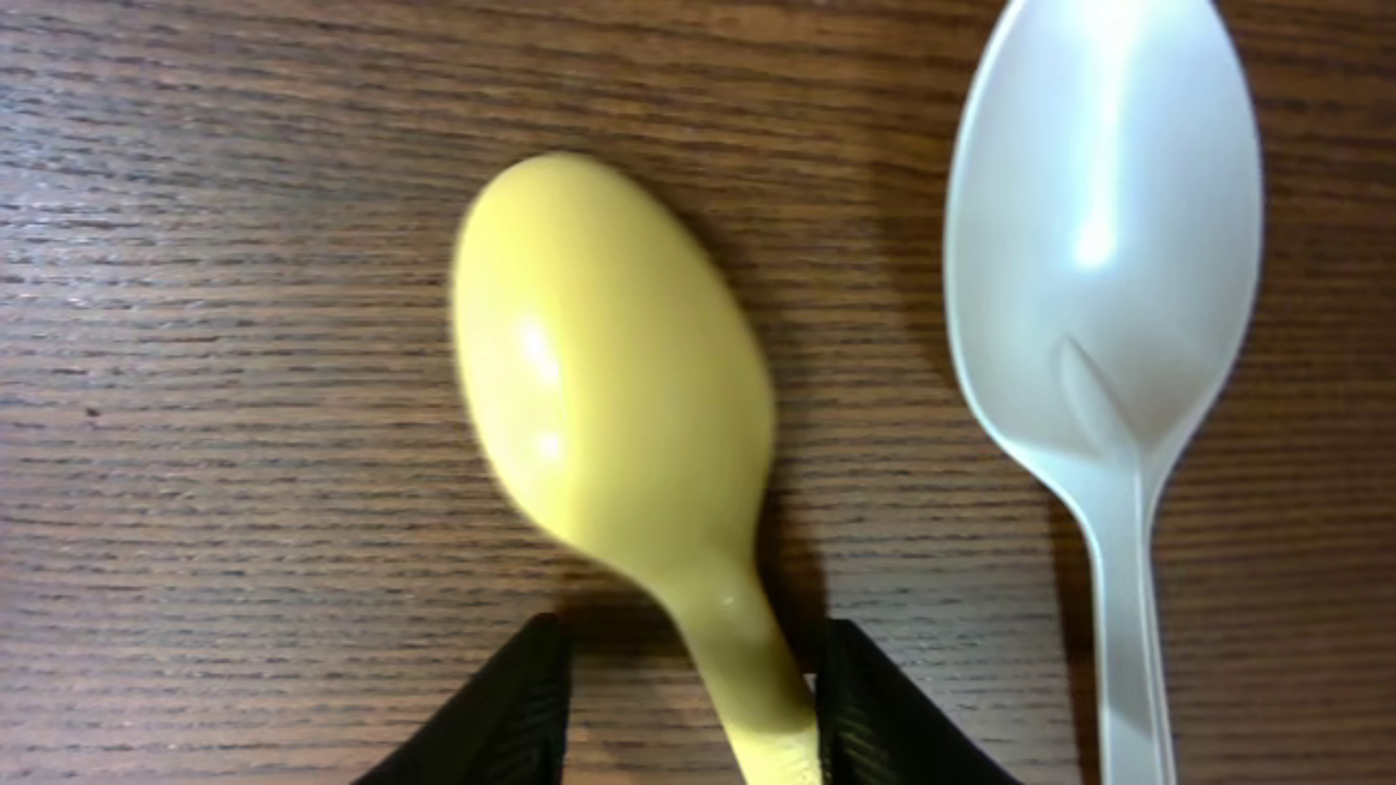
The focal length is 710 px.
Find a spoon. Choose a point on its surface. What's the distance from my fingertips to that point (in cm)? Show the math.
Where the fingertips would meet: pixel (690, 649), depth ≈ 9.5 cm
Spoon: pixel (614, 367), depth ≈ 7.6 cm
Ahead = object depth - fingertip depth = 7.6 - 9.5 = -1.9 cm
Right of the fingertips ≈ -0.8 cm
Down from the fingertips ≈ -3.7 cm
Total distance = √(ahead² + right² + down²) = √((-1.9)² + (-0.8)² + (-3.7)²) = 4.2 cm
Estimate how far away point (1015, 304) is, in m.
0.083
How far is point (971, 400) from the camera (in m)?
0.086
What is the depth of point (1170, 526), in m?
0.101
